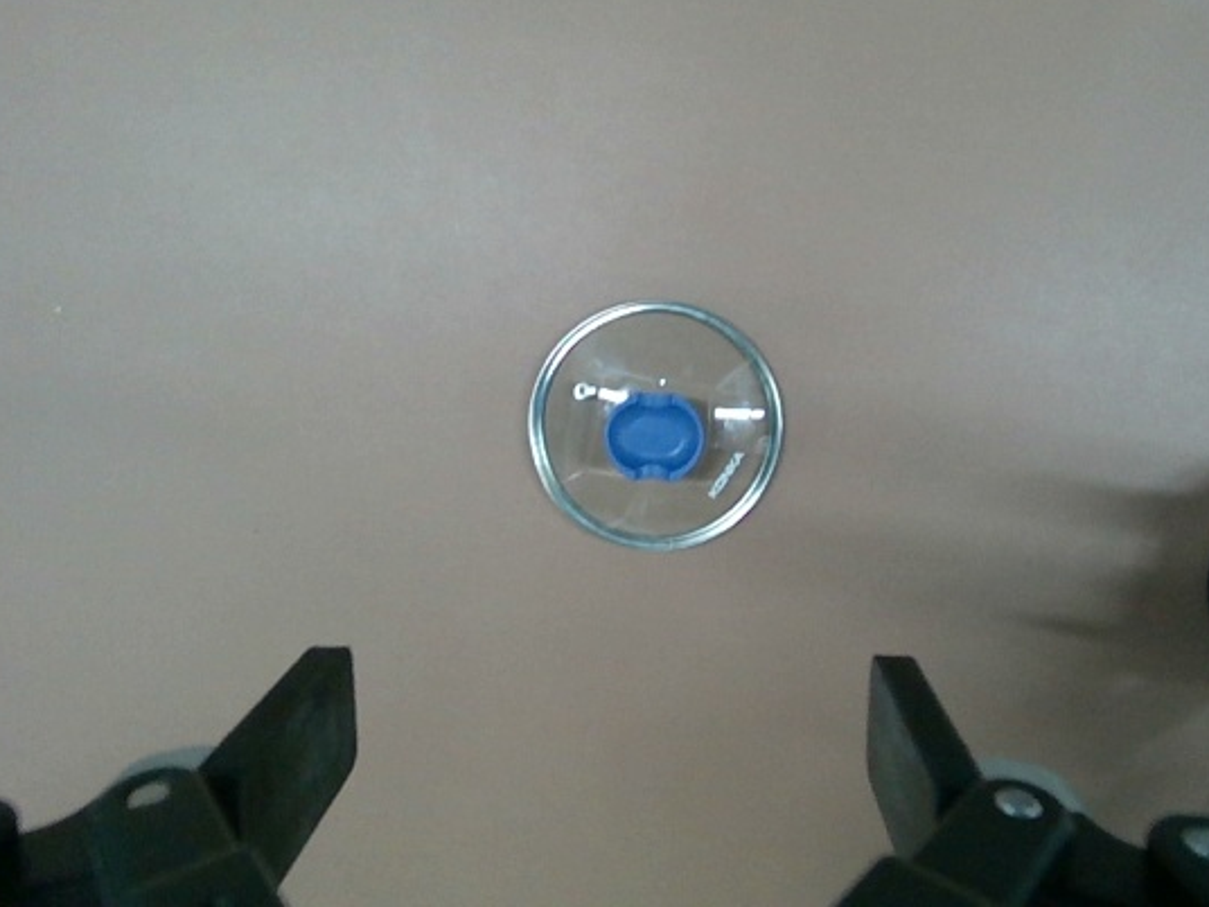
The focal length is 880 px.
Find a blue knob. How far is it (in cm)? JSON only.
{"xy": [652, 432], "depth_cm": 55.8}
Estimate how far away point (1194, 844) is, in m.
0.096
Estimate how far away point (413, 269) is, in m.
0.604
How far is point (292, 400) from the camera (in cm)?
61.2
